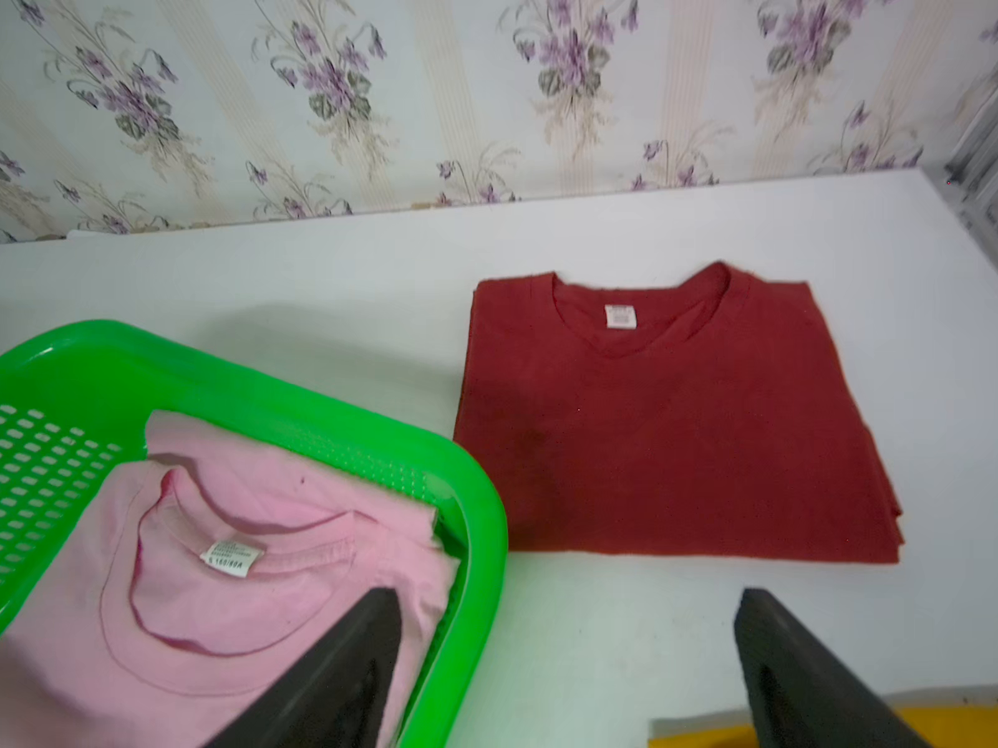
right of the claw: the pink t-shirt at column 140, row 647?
nope
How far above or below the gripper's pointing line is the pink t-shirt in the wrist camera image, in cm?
down: 16.2cm
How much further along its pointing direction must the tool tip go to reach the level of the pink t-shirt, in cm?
approx. 9.1cm
